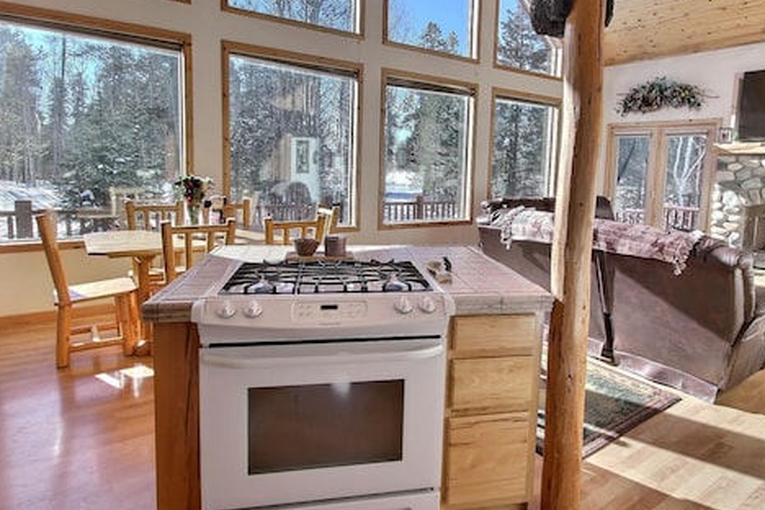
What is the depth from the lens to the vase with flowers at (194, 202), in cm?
338.5
